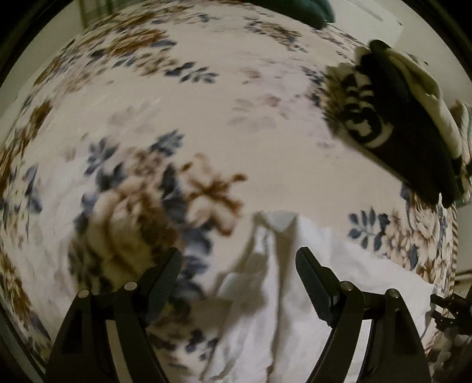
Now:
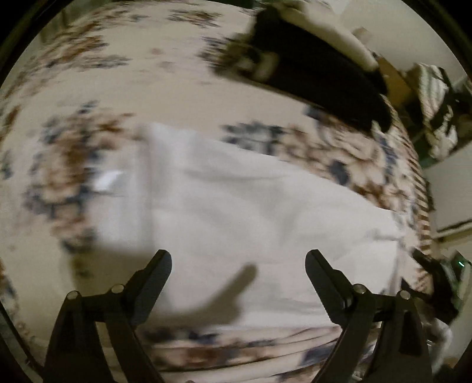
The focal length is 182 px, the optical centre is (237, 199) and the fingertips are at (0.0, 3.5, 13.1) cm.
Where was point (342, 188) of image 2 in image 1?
[413, 274]
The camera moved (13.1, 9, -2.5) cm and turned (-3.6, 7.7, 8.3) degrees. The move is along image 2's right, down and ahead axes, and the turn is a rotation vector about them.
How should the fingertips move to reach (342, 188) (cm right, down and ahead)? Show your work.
Same point in image 1: (413, 274)
Lens distortion: too large to triangulate
Estimated depth ≈ 22.8 cm
Right of the camera ≈ 14.9 cm
Down from the camera ≈ -1.6 cm
Offset = (right, down, depth) - fingertips = (14.9, -1.6, 22.8) - (0.0, 3.5, 13.1) = (14.9, -5.1, 9.7) cm
Between the fingers? no
